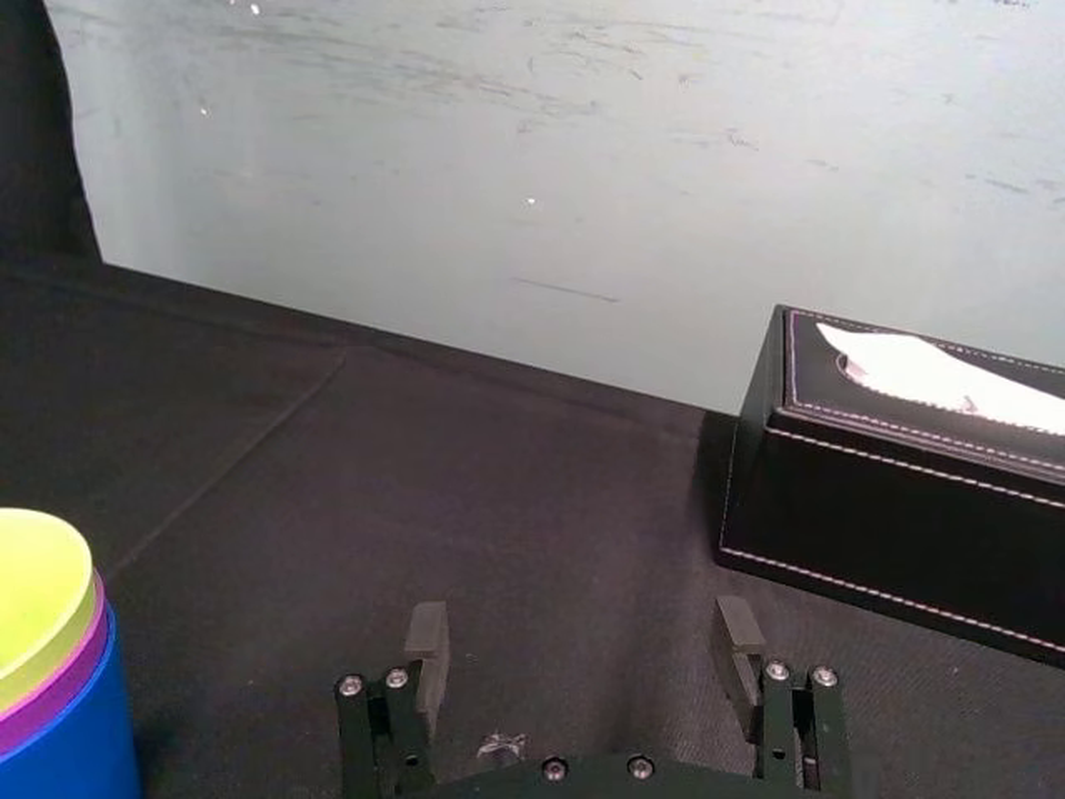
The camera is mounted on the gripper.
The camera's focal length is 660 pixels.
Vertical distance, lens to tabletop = 239 mm.
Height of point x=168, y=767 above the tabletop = 0 mm.
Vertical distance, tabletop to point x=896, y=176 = 128 mm.
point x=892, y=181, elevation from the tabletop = 124 mm.
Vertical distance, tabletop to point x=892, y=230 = 82 mm.
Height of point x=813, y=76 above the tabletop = 194 mm.
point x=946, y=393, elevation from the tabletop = 98 mm.
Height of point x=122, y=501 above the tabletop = 0 mm.
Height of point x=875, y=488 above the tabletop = 71 mm.
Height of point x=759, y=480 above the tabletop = 58 mm.
